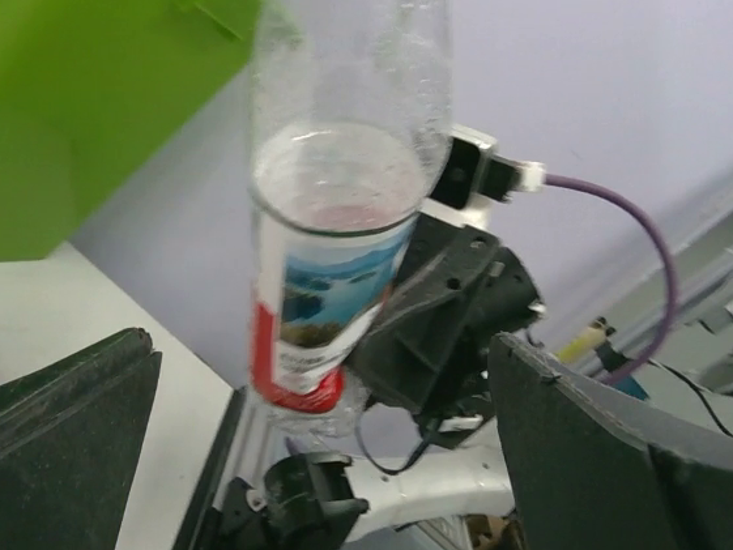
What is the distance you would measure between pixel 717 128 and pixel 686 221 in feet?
0.418

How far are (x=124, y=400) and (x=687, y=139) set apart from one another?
0.834m

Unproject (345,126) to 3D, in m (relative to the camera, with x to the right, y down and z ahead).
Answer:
(-0.006, -0.039, 0.149)

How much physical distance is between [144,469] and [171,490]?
0.115 feet

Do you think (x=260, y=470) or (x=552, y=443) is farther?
(x=260, y=470)

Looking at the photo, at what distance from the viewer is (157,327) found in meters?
0.724

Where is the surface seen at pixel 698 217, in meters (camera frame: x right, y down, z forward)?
(0.462, -0.080, 0.808)

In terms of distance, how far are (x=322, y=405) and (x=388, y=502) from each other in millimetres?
334

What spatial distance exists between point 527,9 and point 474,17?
65mm

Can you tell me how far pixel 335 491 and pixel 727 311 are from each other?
1.888 feet

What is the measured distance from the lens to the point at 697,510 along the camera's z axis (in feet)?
0.206

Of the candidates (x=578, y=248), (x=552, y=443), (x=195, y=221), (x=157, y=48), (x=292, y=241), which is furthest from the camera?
(x=578, y=248)

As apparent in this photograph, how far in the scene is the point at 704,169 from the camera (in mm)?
788

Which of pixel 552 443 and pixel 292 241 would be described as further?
pixel 292 241

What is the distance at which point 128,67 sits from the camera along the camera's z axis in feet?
1.469

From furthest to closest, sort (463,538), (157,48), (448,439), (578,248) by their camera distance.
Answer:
(463,538), (578,248), (157,48), (448,439)

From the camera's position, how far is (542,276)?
2.657 feet

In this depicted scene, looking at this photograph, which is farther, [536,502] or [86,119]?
[86,119]

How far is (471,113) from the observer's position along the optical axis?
741 mm

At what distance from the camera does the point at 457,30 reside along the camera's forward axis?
27.74 inches

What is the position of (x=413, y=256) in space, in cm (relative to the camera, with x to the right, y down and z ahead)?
(2.5, -1.0, 30.7)

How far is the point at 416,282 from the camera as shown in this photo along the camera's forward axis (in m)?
0.264

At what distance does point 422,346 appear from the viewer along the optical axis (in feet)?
0.910
